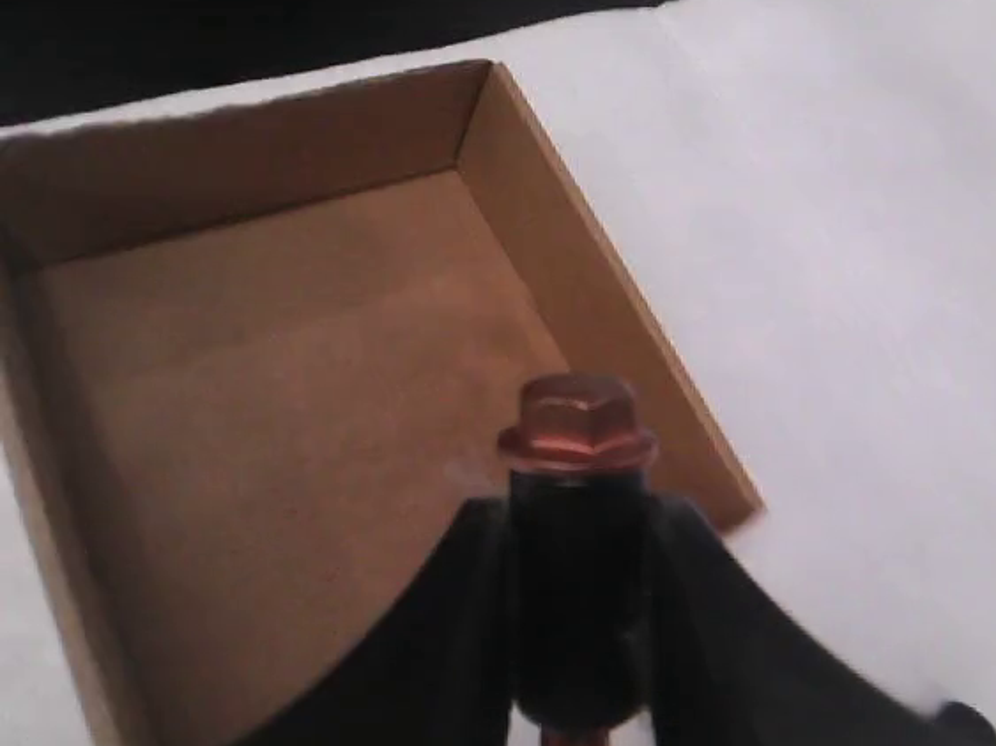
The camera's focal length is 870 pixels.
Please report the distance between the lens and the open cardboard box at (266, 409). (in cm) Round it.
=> Approx. 22 cm
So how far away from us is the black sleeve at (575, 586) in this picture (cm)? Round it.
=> Approx. 10 cm
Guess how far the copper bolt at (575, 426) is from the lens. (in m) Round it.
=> Approx. 0.10 m
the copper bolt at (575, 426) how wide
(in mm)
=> Approx. 16 mm
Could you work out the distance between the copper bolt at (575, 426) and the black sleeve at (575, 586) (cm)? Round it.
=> Approx. 2 cm
